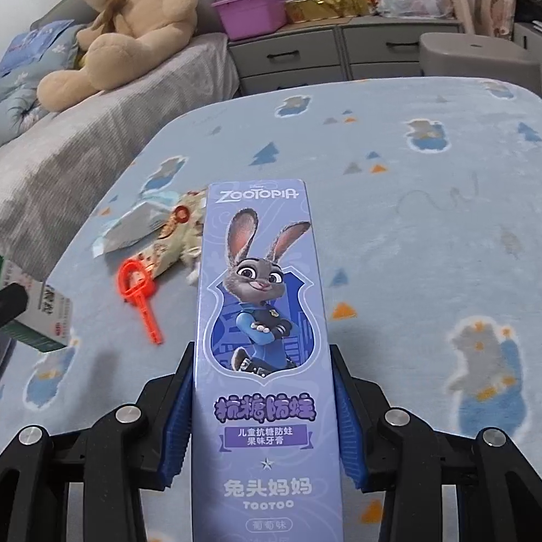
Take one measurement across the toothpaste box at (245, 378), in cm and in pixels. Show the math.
Actual size ≈ 4.2 cm
Edge pixels: (194, 381), (331, 375)
Apparent size = sqrt((331 - 194)^2 + (381 - 375)^2) = 137 px
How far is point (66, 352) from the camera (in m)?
0.269
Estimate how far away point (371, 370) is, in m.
0.191
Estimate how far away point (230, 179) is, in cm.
38.3
